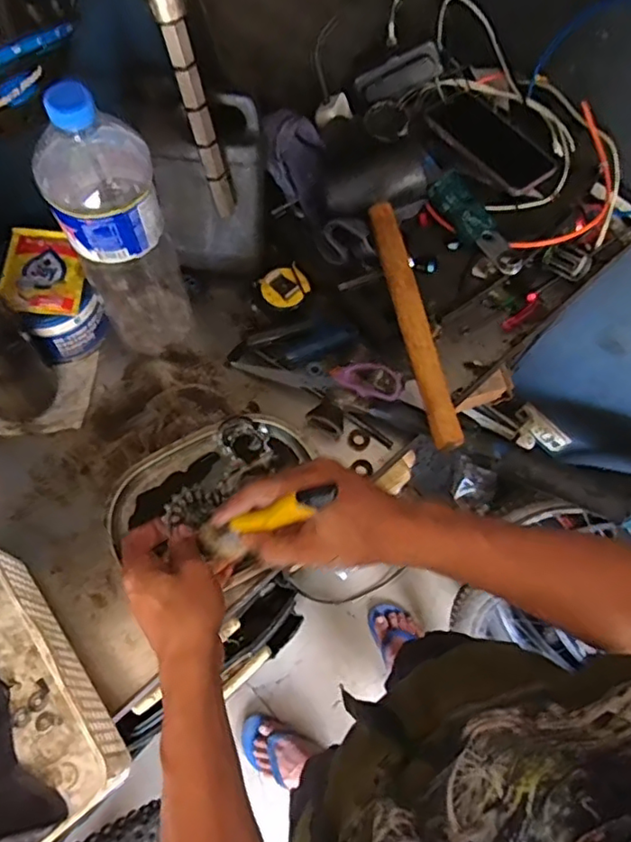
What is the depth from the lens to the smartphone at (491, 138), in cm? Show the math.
Edges: (437, 103), (536, 186)
True span across the view ~ 15.2 cm
Span in the image = sqrt((536 - 437)**2 + (186 - 103)**2) = 129 px
Focal length ~ 590 px
Depth = focal length * true span / span in the image = 590 * 15.2 / 129 = 69.5 cm
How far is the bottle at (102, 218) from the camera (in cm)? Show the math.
Edges: (50, 86), (187, 337)
True span across the view ~ 26.0 cm
Span in the image = sqrt((187 - 50)**2 + (337 - 86)**2) = 286 px
Depth = focal length * true span / span in the image = 590 * 26.0 / 286 = 53.6 cm
